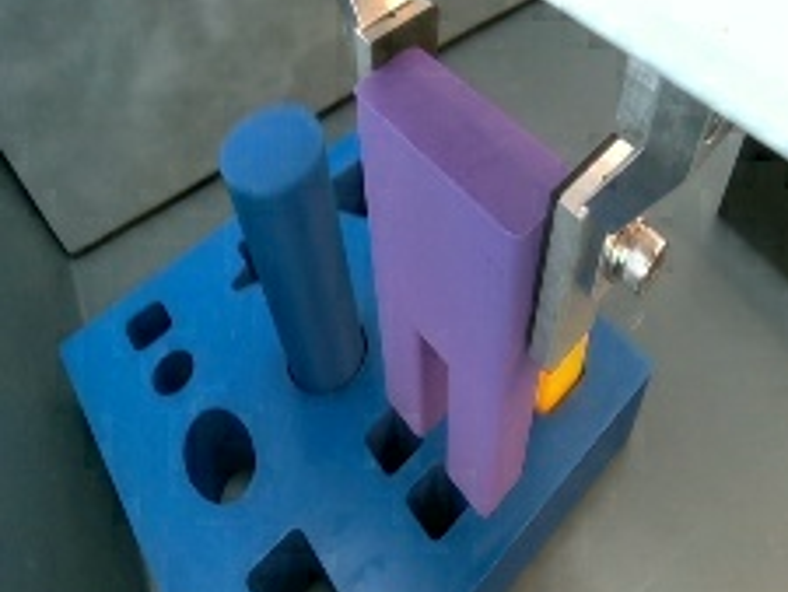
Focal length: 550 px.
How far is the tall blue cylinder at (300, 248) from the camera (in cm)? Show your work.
Physical size: about 3.7 cm
Opposite edges: (252, 264), (339, 236)
Apparent size = sqrt((339 - 252)^2 + (264 - 236)^2) = 91 px
Depth = focal length * physical size / apparent size = 550 * 3.7 / 91 = 22.4 cm
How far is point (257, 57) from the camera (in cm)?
43.7
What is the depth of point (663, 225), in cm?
39.1
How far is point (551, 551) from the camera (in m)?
0.290
